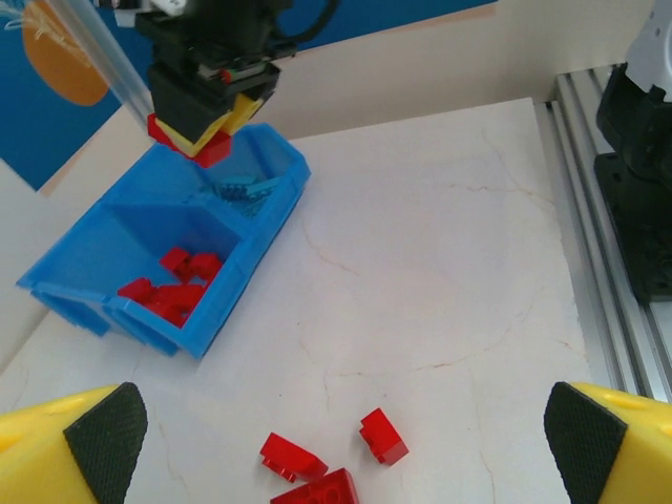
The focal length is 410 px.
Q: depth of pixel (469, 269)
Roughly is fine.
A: 17 in
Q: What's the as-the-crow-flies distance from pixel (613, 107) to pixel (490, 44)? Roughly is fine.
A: 13 in
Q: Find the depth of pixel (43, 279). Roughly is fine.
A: 20 in
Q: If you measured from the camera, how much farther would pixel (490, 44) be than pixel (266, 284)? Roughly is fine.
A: 4 in
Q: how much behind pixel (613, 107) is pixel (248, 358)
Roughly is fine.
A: 4 in
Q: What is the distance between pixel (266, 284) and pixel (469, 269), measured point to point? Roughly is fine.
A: 10 in
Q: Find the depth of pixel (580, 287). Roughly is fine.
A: 15 in
